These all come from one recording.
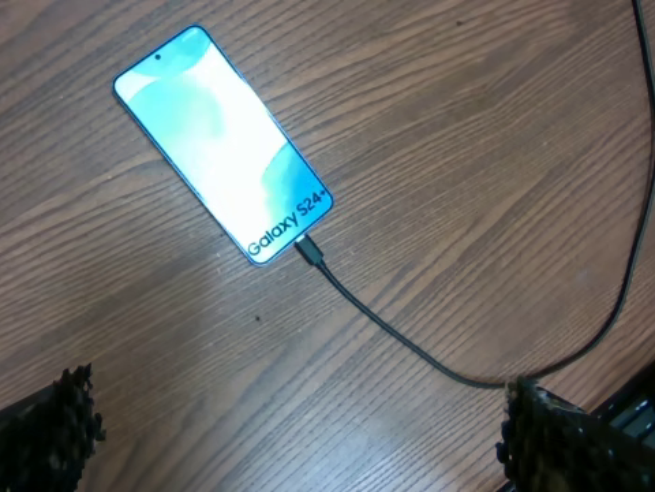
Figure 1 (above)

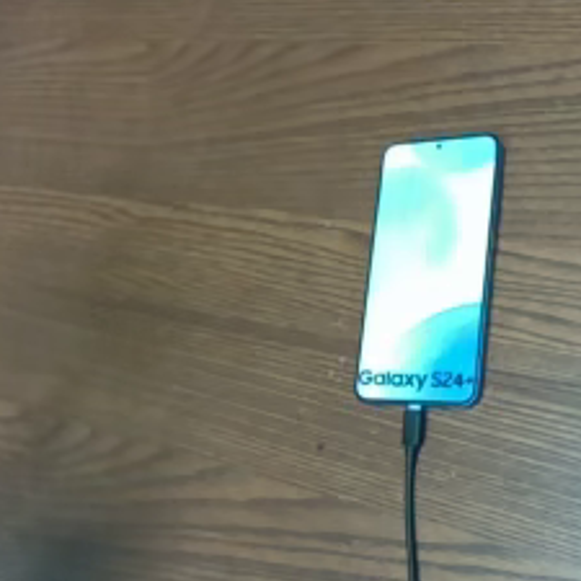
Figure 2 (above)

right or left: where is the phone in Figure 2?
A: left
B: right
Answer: B
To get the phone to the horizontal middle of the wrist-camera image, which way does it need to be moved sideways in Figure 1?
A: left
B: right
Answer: B
